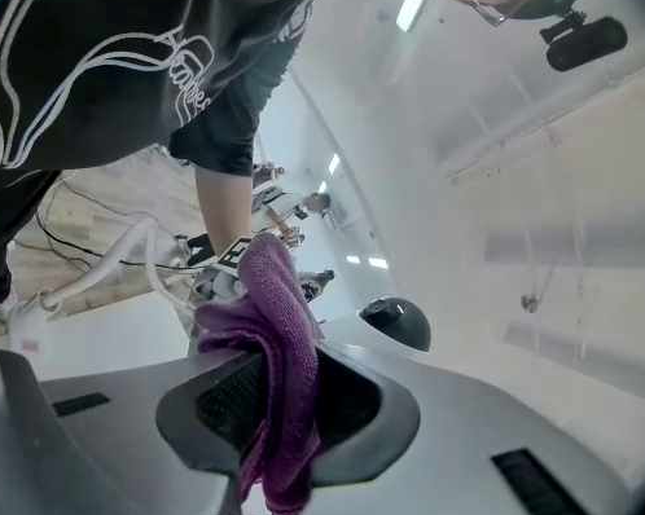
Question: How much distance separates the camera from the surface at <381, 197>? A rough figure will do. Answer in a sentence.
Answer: The image puts the surface at <381, 197> at a depth of 2.5 m.

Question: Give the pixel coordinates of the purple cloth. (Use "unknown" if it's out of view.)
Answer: <281, 359>

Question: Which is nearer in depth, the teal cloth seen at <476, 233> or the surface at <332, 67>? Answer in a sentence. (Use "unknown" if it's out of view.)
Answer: unknown

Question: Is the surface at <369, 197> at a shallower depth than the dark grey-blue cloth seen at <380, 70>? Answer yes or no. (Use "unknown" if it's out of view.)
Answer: unknown

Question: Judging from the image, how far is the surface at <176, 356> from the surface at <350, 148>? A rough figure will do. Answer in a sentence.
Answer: In the real scene, the surface at <176, 356> and the surface at <350, 148> are separated by 2.8 m, point to point.

